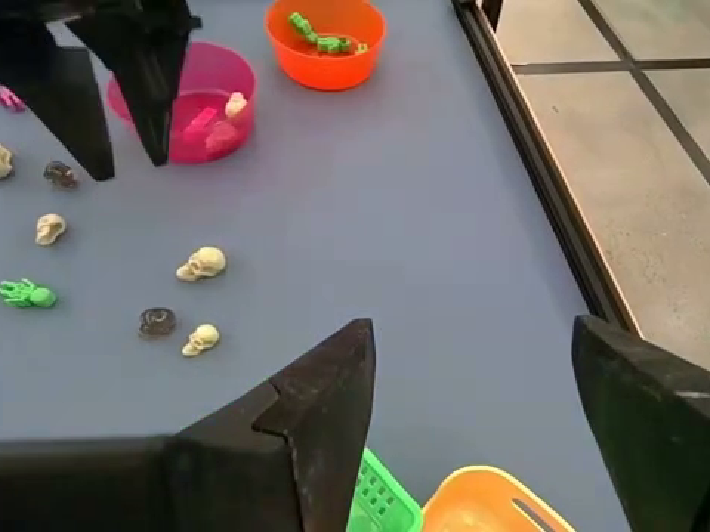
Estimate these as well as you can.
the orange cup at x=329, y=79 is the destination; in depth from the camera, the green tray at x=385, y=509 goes farther
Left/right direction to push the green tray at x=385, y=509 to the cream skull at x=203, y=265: left.
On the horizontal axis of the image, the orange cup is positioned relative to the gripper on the left.
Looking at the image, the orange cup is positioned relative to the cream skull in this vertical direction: up.
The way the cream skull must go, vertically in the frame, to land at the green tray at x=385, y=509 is down.
